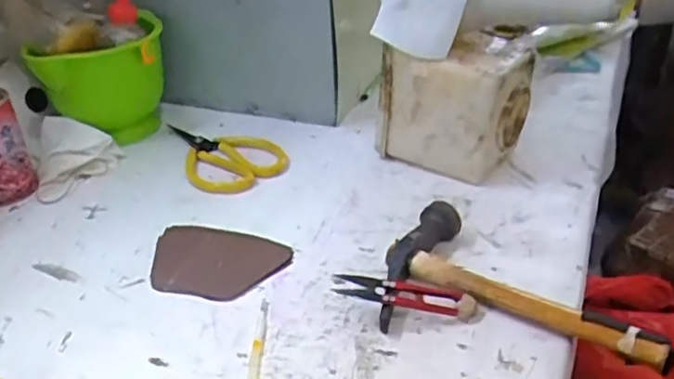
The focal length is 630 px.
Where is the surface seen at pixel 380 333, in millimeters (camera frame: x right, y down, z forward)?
(31, 101, 448)

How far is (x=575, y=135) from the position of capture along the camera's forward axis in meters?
0.672

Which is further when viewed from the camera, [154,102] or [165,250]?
[154,102]

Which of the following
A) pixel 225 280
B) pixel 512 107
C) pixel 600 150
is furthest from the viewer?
pixel 600 150

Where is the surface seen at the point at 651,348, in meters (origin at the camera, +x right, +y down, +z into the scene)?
(0.201, 0.102, 0.405)

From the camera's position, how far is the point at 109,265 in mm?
534

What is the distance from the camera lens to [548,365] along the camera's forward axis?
0.417 metres

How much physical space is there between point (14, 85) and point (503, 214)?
0.544m

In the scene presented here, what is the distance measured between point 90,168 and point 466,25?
0.406 meters

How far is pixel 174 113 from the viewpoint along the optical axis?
769 mm

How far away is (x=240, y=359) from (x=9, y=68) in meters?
0.464

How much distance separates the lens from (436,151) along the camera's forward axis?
0.614 meters

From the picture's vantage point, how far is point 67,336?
0.462 metres

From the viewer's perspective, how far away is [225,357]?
1.431ft

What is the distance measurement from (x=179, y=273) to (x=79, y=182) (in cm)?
21.3

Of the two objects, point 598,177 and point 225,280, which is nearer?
point 225,280

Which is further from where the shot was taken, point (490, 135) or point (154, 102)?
point (154, 102)

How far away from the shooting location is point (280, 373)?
42.3 cm

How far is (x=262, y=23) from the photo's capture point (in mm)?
735

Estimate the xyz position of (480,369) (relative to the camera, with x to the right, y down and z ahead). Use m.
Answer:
(0.094, 0.117, 0.414)

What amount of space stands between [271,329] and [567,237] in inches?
10.23

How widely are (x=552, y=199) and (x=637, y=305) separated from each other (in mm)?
305

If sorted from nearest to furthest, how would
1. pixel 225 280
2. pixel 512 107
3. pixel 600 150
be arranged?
pixel 225 280, pixel 512 107, pixel 600 150
